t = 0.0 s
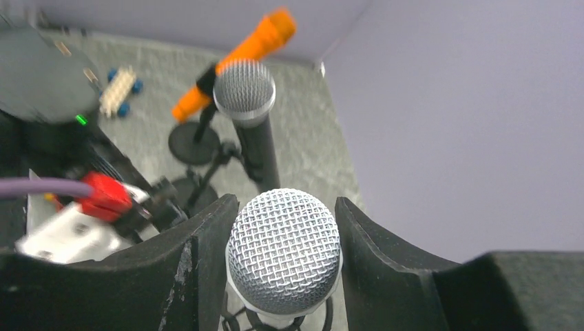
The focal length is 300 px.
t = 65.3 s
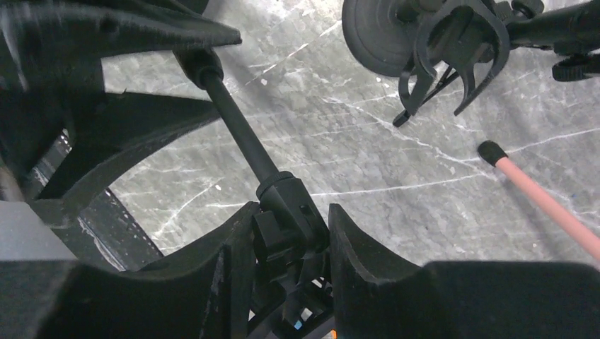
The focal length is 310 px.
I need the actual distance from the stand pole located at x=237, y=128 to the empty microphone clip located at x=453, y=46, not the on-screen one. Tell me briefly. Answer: It's about 110 mm.
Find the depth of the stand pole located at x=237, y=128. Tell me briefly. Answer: Somewhere near 164 mm.
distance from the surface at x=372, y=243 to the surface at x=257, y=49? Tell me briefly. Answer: Around 284 mm, point to point.
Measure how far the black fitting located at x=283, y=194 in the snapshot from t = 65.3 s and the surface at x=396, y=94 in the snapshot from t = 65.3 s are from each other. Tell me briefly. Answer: 230 mm or so.
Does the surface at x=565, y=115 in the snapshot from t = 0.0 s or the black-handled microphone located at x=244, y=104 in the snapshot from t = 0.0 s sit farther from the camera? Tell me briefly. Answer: It would be the surface at x=565, y=115 in the snapshot from t = 0.0 s.
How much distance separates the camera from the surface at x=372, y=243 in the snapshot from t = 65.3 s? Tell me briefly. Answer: Depth: 91 mm.
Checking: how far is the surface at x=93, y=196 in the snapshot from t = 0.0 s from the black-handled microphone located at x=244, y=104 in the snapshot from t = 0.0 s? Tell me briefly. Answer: Close to 129 mm.
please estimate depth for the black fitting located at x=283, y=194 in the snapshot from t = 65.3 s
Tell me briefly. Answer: Maybe 139 mm.
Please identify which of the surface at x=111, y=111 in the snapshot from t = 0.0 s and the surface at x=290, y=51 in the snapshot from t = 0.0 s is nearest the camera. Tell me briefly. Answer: The surface at x=111, y=111 in the snapshot from t = 0.0 s sits closer.
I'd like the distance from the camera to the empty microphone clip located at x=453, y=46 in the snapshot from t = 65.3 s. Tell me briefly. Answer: Estimated at 132 mm.
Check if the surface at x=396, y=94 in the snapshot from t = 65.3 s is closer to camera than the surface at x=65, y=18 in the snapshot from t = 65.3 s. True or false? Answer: false
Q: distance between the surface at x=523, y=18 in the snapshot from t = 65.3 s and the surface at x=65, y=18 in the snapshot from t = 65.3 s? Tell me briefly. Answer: 265 mm
